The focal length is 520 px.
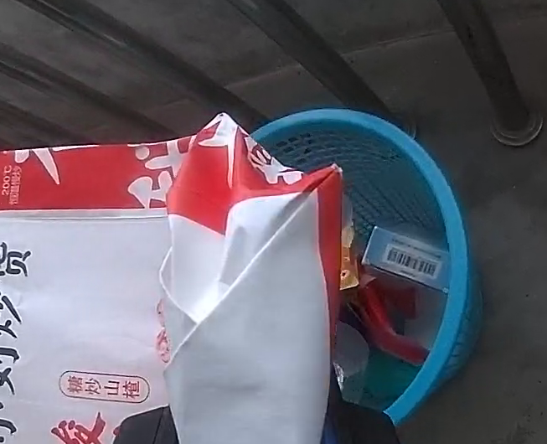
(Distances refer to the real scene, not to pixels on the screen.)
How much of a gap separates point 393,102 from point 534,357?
0.331 meters

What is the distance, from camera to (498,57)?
1.263 ft

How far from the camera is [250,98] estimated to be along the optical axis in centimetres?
74.3

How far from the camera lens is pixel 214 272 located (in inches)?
3.67

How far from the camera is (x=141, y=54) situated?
1.518ft

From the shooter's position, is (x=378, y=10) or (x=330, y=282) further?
(x=378, y=10)

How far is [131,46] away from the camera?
17.82 inches

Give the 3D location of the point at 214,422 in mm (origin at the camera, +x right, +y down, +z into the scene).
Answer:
(-10, 36, 87)

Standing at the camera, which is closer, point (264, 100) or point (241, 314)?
point (241, 314)

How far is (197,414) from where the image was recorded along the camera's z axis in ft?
0.287

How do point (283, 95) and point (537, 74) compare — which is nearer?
point (537, 74)

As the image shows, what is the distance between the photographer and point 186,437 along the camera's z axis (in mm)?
87

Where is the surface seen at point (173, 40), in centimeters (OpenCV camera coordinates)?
(-13.4, -24.8, 66.3)

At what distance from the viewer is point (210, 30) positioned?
638 millimetres

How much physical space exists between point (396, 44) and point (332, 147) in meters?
0.296

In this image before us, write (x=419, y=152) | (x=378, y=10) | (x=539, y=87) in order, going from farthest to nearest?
1. (x=378, y=10)
2. (x=539, y=87)
3. (x=419, y=152)

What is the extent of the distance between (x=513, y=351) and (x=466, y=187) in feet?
0.576

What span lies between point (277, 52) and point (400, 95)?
182 mm

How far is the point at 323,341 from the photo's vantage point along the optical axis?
0.305 ft

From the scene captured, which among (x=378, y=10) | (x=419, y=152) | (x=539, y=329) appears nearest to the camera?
(x=419, y=152)

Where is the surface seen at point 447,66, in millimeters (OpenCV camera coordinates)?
(203, -182, 558)

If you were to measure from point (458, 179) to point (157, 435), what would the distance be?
48.5 centimetres

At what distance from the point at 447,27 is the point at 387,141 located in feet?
1.048
